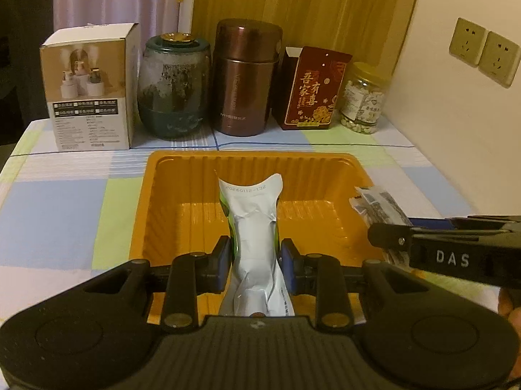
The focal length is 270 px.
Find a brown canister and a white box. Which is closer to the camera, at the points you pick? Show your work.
Brown canister: at (246, 76), depth: about 41.6 cm
White box: at (91, 91), depth: about 31.7 cm
Compare the depths: 31.7 < 41.6
Closer to the camera: white box
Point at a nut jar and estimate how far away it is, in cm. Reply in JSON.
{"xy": [363, 98], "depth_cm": 51.6}
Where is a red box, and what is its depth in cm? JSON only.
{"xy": [315, 89], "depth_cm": 47.1}
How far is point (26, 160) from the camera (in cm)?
32.8
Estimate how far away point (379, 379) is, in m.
0.039
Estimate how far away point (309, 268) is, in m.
0.099
